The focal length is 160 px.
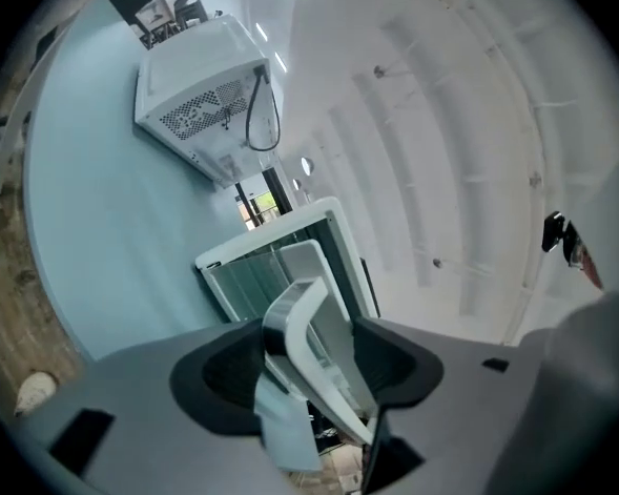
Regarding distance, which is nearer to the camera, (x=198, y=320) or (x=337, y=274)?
(x=198, y=320)

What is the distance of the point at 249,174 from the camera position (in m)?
0.507

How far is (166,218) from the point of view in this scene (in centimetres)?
19.4

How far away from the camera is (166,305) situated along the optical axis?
0.150 m

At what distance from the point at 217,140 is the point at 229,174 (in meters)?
0.180

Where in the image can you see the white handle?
(296, 313)

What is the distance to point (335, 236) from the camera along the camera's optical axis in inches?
10.16

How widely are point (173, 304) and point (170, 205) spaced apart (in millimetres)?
165

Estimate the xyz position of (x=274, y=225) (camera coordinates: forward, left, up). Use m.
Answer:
(0.235, 0.053, 0.033)

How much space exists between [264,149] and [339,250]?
326 mm

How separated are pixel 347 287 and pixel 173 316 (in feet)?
0.887

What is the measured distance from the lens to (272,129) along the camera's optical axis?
0.323 metres

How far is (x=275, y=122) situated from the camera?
30.5cm

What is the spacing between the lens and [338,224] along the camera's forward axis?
246mm

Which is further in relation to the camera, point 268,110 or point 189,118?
point 268,110

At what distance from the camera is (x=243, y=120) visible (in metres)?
0.264

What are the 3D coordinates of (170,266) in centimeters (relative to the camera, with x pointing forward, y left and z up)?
(17.9, 19.3, -2.8)

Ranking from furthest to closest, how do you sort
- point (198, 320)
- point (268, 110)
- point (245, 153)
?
point (245, 153) > point (268, 110) > point (198, 320)
